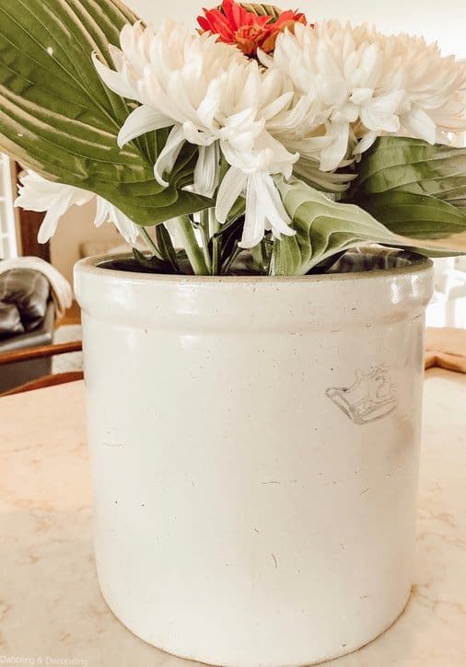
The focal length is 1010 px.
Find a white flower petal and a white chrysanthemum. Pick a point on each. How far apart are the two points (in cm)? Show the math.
White flower petal: pixel (252, 215), depth ~ 65.4 cm
White chrysanthemum: pixel (207, 111), depth ~ 60.9 cm
Difference in the image plane ~ 6.4 cm
Depth difference = 65.4 - 60.9 = 4.5 cm
Total distance = sqrt(difference in the image plane**2 + depth difference**2) = sqrt(6.4**2 + 4.5**2) = 7.8 cm
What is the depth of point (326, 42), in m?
0.624
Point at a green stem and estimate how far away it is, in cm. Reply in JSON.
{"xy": [215, 242], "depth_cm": 73.8}
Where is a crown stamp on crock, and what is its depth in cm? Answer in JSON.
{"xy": [366, 396], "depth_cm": 72.0}
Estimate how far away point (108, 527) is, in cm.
79.1
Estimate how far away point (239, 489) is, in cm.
71.6
